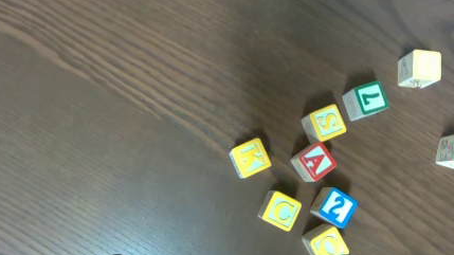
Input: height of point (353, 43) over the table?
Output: 0.0 centimeters
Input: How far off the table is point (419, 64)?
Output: 3.1 centimeters
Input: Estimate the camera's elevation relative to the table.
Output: 35.5 centimeters
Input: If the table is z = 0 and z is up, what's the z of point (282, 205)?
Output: 3.0 centimeters
